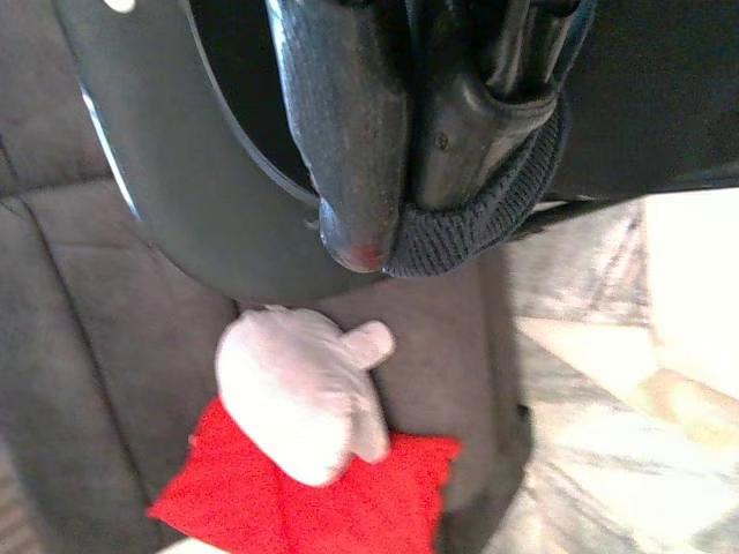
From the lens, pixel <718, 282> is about 712 mm away.
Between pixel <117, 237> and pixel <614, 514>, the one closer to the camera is pixel <117, 237>.
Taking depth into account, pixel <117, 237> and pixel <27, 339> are 250 mm apart.
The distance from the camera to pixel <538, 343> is 985 mm.
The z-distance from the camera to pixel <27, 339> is 846 mm.
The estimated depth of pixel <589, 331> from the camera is 894 mm.
